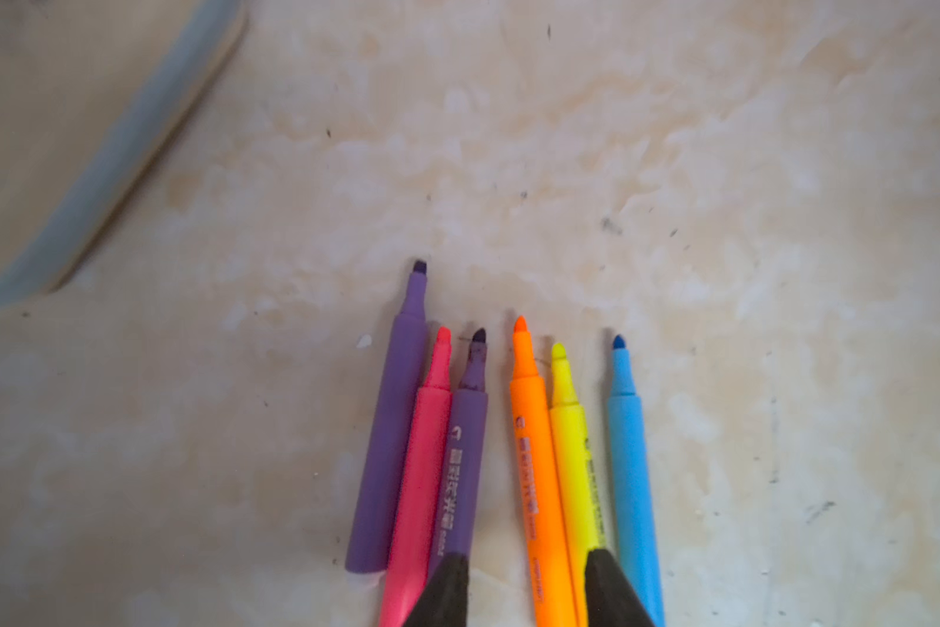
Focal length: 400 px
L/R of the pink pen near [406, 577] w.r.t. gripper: left
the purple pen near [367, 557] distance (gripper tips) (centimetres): 7.8
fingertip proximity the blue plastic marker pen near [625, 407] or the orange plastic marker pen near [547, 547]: orange plastic marker pen
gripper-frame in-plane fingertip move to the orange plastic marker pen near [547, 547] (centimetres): 0.9 to the right / 4.2 down
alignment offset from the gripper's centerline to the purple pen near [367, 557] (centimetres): 5.7 to the left / 4.1 down
